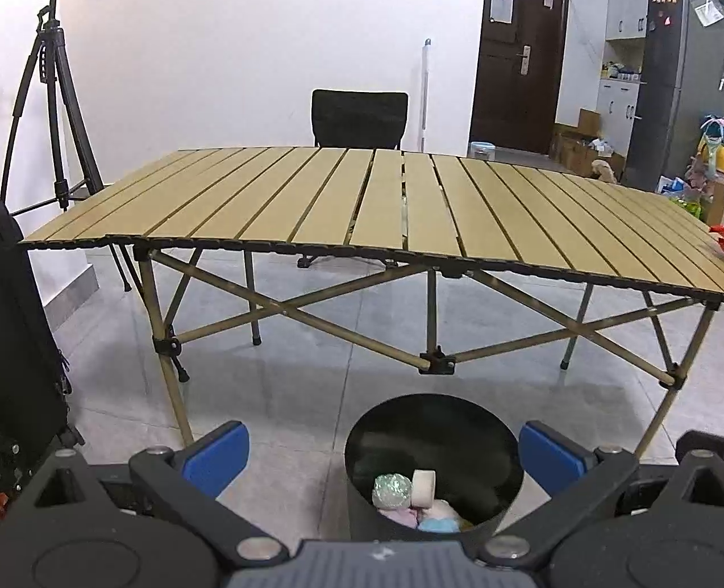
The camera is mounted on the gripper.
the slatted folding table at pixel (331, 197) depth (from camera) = 21.9 in
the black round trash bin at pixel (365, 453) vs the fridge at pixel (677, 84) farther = the fridge
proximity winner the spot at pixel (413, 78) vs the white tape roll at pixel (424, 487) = the white tape roll at pixel (424, 487)
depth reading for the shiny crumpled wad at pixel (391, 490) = 22.3 in
